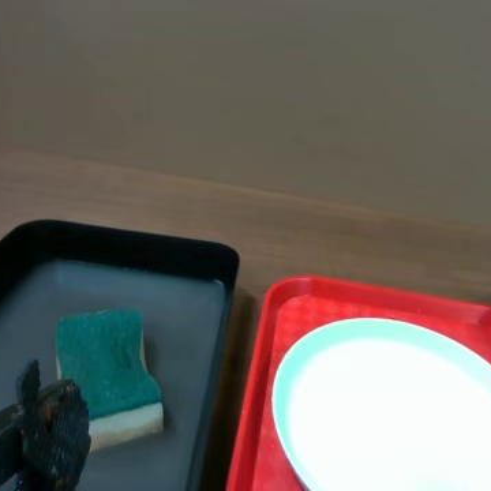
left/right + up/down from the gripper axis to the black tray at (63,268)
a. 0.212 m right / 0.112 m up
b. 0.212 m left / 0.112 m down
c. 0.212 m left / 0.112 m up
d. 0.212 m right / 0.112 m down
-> b. 0.212 m left / 0.112 m down
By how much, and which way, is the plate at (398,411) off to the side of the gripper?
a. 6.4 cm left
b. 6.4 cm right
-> b. 6.4 cm right
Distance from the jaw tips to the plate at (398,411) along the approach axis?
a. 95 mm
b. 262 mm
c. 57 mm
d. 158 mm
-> d. 158 mm
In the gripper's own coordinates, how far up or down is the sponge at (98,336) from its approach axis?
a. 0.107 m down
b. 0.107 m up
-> a. 0.107 m down
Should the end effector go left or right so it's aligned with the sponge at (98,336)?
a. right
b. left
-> b. left
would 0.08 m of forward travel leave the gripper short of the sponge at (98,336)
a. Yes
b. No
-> a. Yes
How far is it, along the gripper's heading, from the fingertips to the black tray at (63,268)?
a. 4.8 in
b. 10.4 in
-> b. 10.4 in
